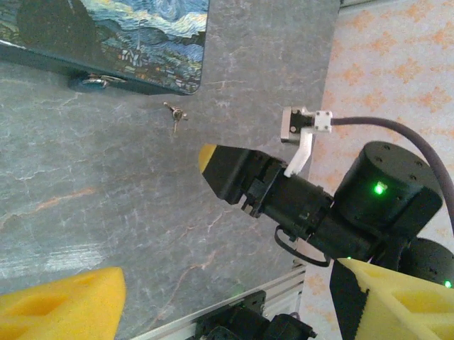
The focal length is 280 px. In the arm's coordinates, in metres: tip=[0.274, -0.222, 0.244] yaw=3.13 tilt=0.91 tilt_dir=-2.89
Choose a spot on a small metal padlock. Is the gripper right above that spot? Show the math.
Small metal padlock: at (95, 82)
Going straight down, the gripper lands at: (18, 174)
Error right in the picture ~ 0.059 m
Error up in the picture ~ 0.075 m
Picture right, in the arm's axes = (cos(yaw), sin(yaw)) = (cos(3.13), sin(3.13)) = (-1.000, 0.012)
Picture up, in the arm's axes = (-sin(yaw), cos(yaw)) = (-0.012, -1.000)
Move = error right * picture right + error up * picture up = 0.059 * (-1.000, 0.012) + 0.075 * (-0.012, -1.000) = (-0.060, -0.074) m
Goal = tip + move = (0.274, -0.222) + (-0.060, -0.074) = (0.214, -0.296) m
Distance to move = sqrt((-0.060)**2 + (-0.074)**2) = 0.095 m
Lined up (within 0.02 m)? 0.095 >= 0.02, so no
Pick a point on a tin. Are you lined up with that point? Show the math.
Tin: at (106, 35)
Going straight down, the gripper lands at: (18, 174)
Error right in the picture ~ 0.054 m
Error up in the picture ~ 0.106 m
Picture right, in the arm's axes = (cos(yaw), sin(yaw)) = (cos(3.13), sin(3.13)) = (-1.000, 0.012)
Picture up, in the arm's axes = (-sin(yaw), cos(yaw)) = (-0.012, -1.000)
Move = error right * picture right + error up * picture up = 0.054 * (-1.000, 0.012) + 0.106 * (-0.012, -1.000) = (-0.055, -0.105) m
Goal = tip + move = (0.274, -0.222) + (-0.055, -0.105) = (0.219, -0.327) m
Distance to move = sqrt((-0.055)**2 + (-0.105)**2) = 0.119 m
Lined up (within 0.02 m)? 0.119 >= 0.02, so no
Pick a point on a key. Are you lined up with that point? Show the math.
Key: at (174, 113)
Going straight down, the gripper lands at: (18, 174)
Error right in the picture ~ 0.176 m
Error up in the picture ~ 0.042 m
Picture right, in the arm's axes = (cos(yaw), sin(yaw)) = (cos(3.13), sin(3.13)) = (-1.000, 0.012)
Picture up, in the arm's axes = (-sin(yaw), cos(yaw)) = (-0.012, -1.000)
Move = error right * picture right + error up * picture up = 0.176 * (-1.000, 0.012) + 0.042 * (-0.012, -1.000) = (-0.177, -0.040) m
Goal = tip + move = (0.274, -0.222) + (-0.177, -0.040) = (0.097, -0.262) m
Distance to move = sqrt((-0.177)**2 + (-0.040)**2) = 0.181 m
Lined up (within 0.02 m)? 0.181 >= 0.02, so no
